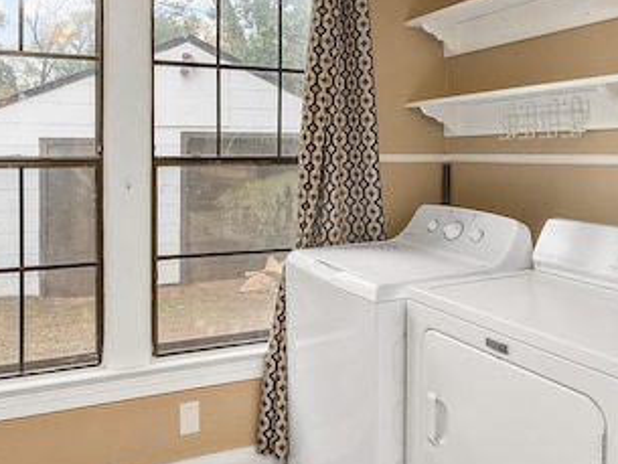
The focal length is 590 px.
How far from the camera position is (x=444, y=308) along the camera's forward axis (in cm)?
173

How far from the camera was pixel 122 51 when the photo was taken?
2.16m

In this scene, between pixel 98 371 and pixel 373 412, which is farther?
pixel 98 371

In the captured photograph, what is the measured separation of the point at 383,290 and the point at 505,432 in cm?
50

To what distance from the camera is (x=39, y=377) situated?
7.24 ft

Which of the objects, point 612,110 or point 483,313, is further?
point 612,110

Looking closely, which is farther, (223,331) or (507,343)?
(223,331)

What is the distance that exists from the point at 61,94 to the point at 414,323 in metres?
1.51

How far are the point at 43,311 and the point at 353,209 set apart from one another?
1292 mm

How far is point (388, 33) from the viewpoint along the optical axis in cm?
270

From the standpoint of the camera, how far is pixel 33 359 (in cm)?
224

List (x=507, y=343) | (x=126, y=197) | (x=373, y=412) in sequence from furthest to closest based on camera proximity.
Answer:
(x=126, y=197), (x=373, y=412), (x=507, y=343)

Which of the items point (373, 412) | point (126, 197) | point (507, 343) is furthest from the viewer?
point (126, 197)

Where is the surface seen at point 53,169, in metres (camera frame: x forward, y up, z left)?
(2.17, 0.24, 0.96)

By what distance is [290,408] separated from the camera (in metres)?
2.49

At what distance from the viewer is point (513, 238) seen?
2.11 metres

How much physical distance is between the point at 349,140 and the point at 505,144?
2.24ft

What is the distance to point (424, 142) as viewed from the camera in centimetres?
286

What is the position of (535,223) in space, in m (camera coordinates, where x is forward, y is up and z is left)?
(2.48, 0.04, -0.92)

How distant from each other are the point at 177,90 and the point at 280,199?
66cm

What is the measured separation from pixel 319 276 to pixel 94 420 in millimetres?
1019

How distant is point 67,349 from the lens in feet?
7.53

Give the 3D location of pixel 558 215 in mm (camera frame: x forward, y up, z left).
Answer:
(2371, 75, -968)
